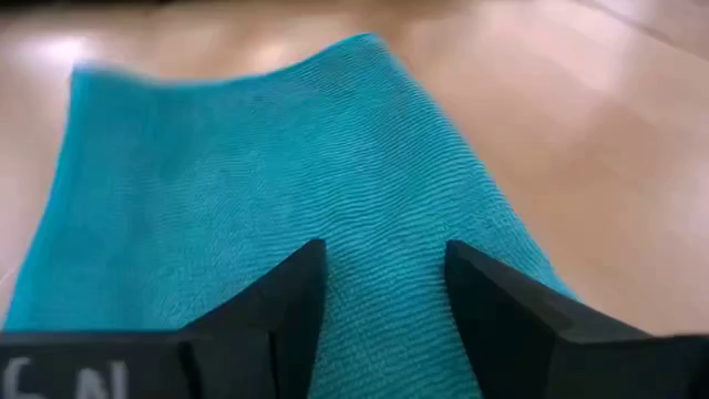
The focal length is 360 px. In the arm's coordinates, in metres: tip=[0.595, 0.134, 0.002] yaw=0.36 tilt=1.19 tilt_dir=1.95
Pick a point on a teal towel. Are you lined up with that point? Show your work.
Teal towel: pixel (219, 171)
Where the gripper would land, going straight down: (388, 263)
Error right in the picture ≈ -0.063 m
Error up in the picture ≈ 0.044 m
Picture right, in the arm's axes = (cos(yaw), sin(yaw)) = (cos(0.36), sin(0.36)) = (0.936, 0.352)
Picture up, in the arm's axes = (-sin(yaw), cos(yaw)) = (-0.352, 0.936)
Move = error right * picture right + error up * picture up = -0.063 * (0.936, 0.352) + 0.044 * (-0.352, 0.936) = (-0.074, 0.019) m
Goal = tip + move = (0.595, 0.134) + (-0.074, 0.019) = (0.521, 0.153) m
Length of the move = sqrt((-0.074)^2 + 0.019^2) = 0.076 m
Lined up (within 0.02 m)? 0.076 >= 0.02, so no
